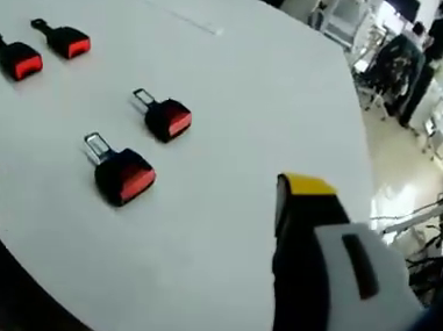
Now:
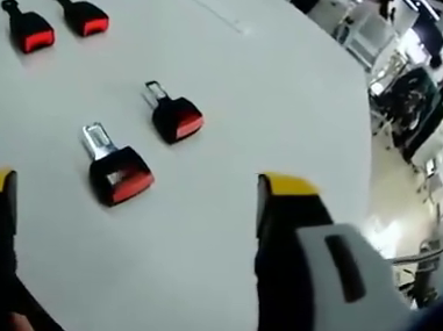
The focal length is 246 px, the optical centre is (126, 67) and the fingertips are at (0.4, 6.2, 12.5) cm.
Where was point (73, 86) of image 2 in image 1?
[66, 104]
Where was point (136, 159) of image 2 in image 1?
[137, 159]
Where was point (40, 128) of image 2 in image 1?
[41, 145]
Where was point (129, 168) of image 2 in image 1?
[131, 169]
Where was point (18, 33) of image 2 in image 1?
[7, 62]
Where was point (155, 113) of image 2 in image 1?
[146, 117]
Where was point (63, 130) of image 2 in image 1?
[63, 143]
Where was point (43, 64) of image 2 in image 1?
[35, 88]
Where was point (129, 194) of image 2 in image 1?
[136, 192]
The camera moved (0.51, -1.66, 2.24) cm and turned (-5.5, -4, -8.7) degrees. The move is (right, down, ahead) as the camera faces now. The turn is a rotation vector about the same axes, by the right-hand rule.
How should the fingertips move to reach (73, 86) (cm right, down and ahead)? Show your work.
Same point in image 1: (66, 104)
Lens distortion: small
With the camera's turn undone = (66, 104) rotated by (5.5, 4, 8.7) degrees = (81, 72)
Shift in y = 72 - 86 = -14 px
Pixels from centre = 72 - 67 = 5 px
Depth = (focal length * move down - pixels from centre * move ahead) / shift = (246 * (-1.66) - 5 * 2.24) / (-14) = (-408.36 - 11.2) / (-14) = -419.56 / (-14) = 30.0 cm
Right of the camera = (x - centre x) * depth / focal length = (73 - 126) * 30.0 / 246 = -6.5 cm
Down from the camera = (y - centre y) * depth / focal length = (86 - 67) * 30.0 / 246 = 2.3 cm
From the fingertips = (right, down, depth) - fingertips = (-6.5, 2.3, 30.0) - (0.4, 6.2, 12.5) = (-6.9, -3.9, 17.5) cm
Between the fingers? no
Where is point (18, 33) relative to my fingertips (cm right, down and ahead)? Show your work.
Same point in image 1: (7, 62)
Lens distortion: too large to triangulate
Depth by eye ~ 31.2 cm
Right of the camera ~ -14.8 cm
Down from the camera ~ -4.7 cm
From the fingertips = (right, down, depth) - fingertips = (-14.8, -4.7, 31.2) - (0.4, 6.2, 12.5) = (-15.2, -10.9, 18.7) cm
Between the fingers? no
